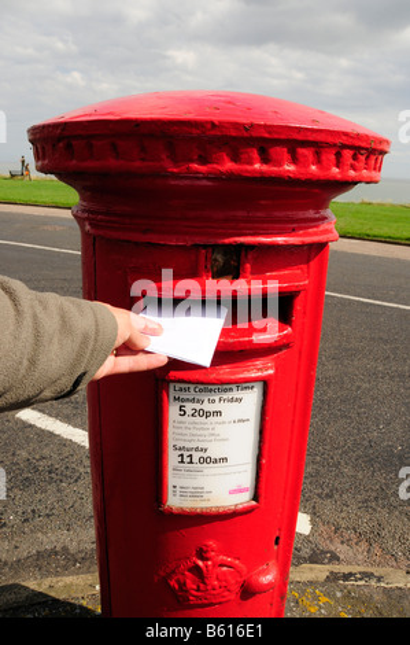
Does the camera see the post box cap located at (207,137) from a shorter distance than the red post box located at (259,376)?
yes
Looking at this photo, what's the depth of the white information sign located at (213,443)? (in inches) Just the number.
53.1
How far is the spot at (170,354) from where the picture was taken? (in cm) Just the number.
123.4
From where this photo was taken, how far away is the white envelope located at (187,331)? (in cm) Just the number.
124.4
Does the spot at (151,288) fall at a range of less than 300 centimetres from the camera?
yes
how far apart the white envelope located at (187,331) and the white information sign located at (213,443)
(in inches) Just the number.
8.6
